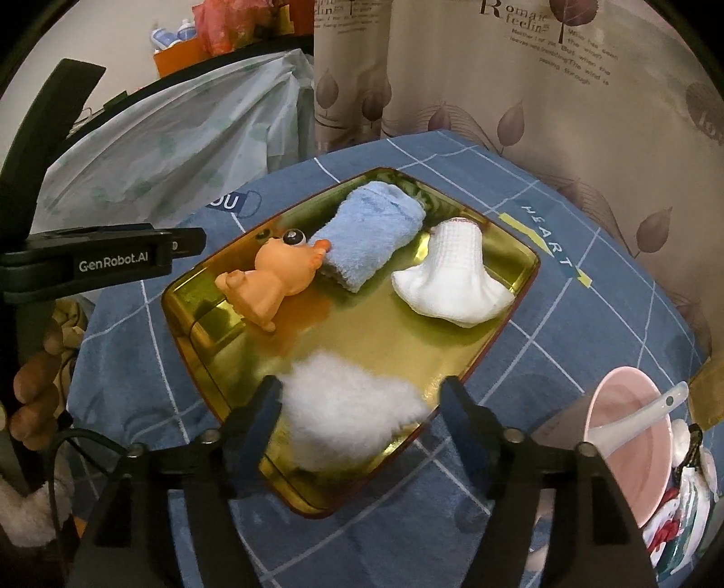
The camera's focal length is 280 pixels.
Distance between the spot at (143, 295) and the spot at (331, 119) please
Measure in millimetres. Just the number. 530
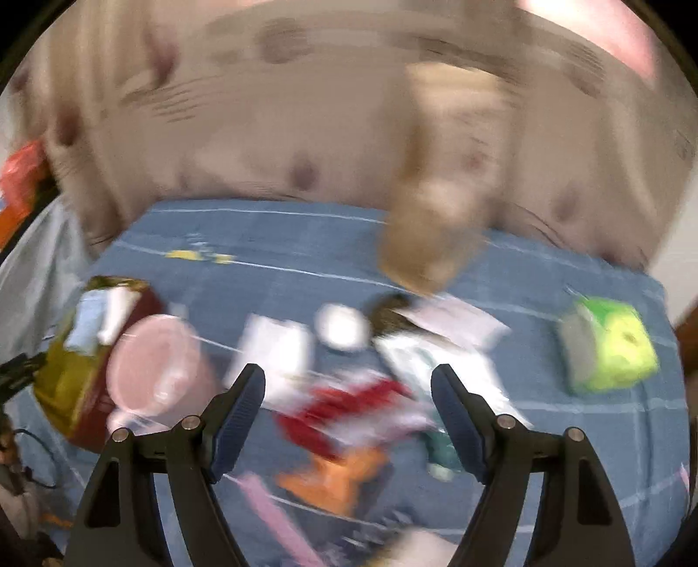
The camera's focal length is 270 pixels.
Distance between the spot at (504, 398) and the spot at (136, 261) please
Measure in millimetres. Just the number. 584
